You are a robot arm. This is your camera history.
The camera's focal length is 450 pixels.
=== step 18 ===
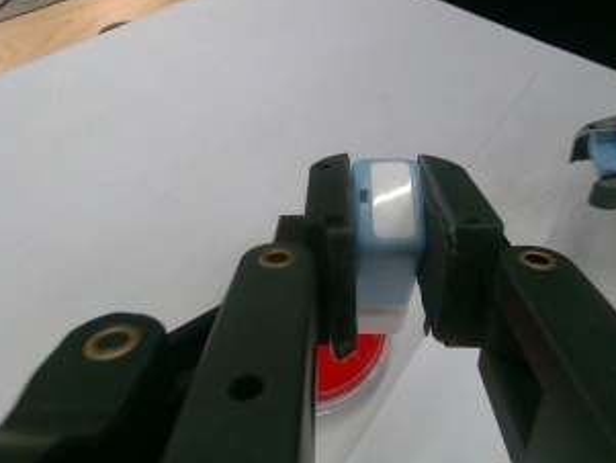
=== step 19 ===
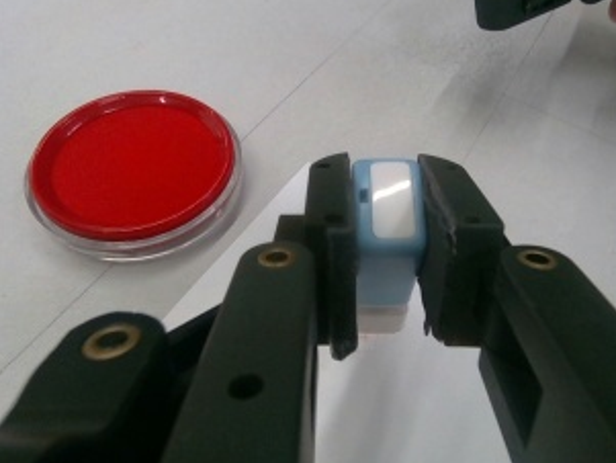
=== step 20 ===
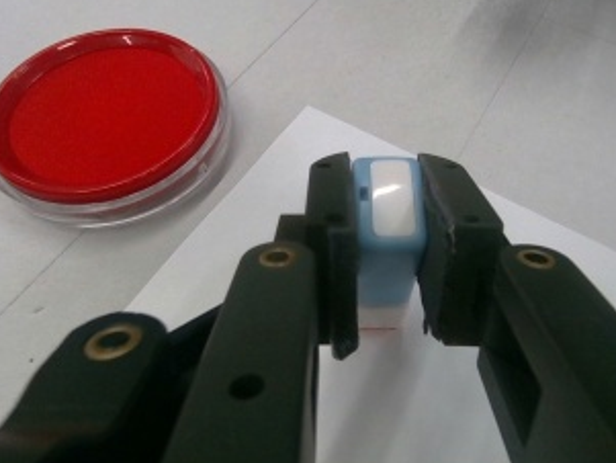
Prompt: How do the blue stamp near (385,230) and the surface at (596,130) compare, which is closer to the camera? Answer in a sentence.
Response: Of the blue stamp near (385,230) and the surface at (596,130), the one in front from the camera's view is the blue stamp near (385,230).

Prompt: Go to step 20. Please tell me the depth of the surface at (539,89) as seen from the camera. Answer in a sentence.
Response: The distance between the lens and the surface at (539,89) is 0.169 metres.

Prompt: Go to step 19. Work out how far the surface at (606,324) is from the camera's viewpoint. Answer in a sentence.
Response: In camera coordinates, the surface at (606,324) has a depth of 0.057 metres.

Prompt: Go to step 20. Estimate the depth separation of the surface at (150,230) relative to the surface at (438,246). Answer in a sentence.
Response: Seen from the camera, the surface at (150,230) lies further off than the surface at (438,246) by about 0.064 metres.

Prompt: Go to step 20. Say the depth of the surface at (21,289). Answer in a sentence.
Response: Looking through the camera, the surface at (21,289) is about 0.141 metres away.

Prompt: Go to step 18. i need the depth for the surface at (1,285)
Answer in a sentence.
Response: Along the camera's viewing axis, the surface at (1,285) is 0.223 metres out.

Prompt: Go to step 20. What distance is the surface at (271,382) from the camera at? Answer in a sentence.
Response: The surface at (271,382) has a depth from the camera of 0.053 metres.

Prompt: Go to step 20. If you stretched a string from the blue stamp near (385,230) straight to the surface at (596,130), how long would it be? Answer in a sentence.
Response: The blue stamp near (385,230) and the surface at (596,130) are 0.119 metres apart.

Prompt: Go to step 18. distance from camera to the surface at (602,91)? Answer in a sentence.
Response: Measured from the camera, the surface at (602,91) is 0.373 metres away.

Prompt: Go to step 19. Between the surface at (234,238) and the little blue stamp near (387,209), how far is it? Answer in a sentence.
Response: The vector from the little blue stamp near (387,209) to the surface at (234,238) has a length of 0.095 metres.

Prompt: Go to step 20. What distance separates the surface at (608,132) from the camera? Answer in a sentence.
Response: The surface at (608,132) has a depth from the camera of 0.157 metres.

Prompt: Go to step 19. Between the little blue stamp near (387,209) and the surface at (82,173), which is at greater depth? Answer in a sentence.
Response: When the little blue stamp near (387,209) and the surface at (82,173) are compared by camera distance, the farther is the surface at (82,173).

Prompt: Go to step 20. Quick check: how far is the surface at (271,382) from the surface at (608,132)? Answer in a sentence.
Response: The distance separating the surface at (271,382) and the surface at (608,132) is roughly 0.166 metres.

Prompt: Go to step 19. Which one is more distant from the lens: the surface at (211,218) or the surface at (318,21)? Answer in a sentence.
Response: As for the surface at (211,218) and the surface at (318,21), the farther away is the surface at (318,21).

